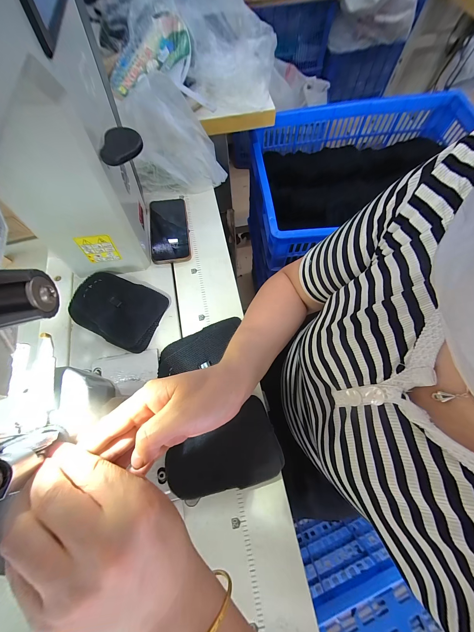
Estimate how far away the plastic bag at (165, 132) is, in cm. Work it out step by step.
Edges: (144, 75), (197, 193)
Actual size ≈ 26.3 cm
Apparent size = √((197 − 144)² + (193 − 75)²) = 129 px
Focal length ≈ 220 px
Distance from the camera = focal length × actual size ÷ apparent size = 220 × 26.3 ÷ 129 = 44.9 cm
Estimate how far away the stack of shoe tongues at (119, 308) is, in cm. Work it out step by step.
Edges: (76, 289), (156, 329)
Actual size ≈ 15.4 cm
Apparent size = √((156 − 76)² + (329 − 289)²) = 89 px
Distance from the camera = focal length × actual size ÷ apparent size = 220 × 15.4 ÷ 89 = 38.1 cm
